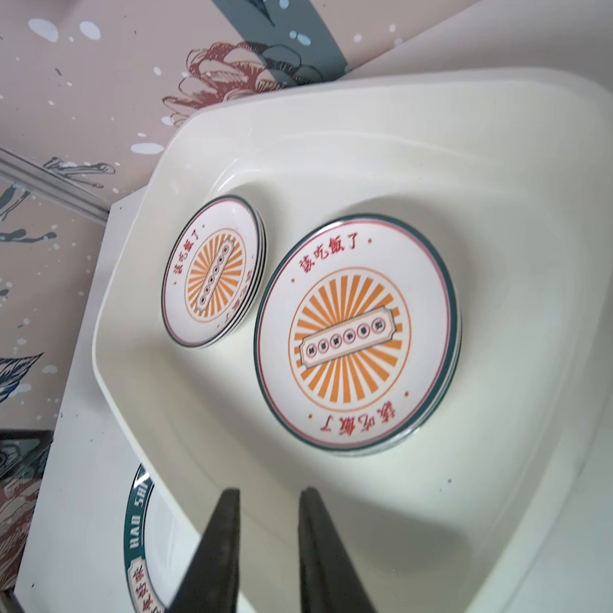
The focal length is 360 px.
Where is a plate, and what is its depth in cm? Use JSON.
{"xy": [357, 323], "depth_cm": 29.5}
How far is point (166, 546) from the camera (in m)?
0.393
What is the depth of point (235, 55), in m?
0.435
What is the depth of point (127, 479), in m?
0.482
